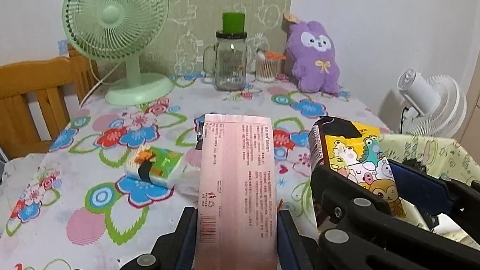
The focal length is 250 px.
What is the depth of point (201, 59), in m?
0.662
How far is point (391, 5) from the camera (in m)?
0.604
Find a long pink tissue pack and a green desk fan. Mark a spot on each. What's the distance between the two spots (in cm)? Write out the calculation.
Long pink tissue pack: at (237, 184), depth ≈ 12.1 cm
Green desk fan: at (115, 6), depth ≈ 34.4 cm
Offset across the image ≈ 34.7 cm
Depth offset = 34.4 - 12.1 = 22.3 cm
Straight-line distance = sqrt(offset across the image^2 + depth offset^2) = sqrt(34.7^2 + 22.3^2) = 41.2 cm
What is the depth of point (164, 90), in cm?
55.9
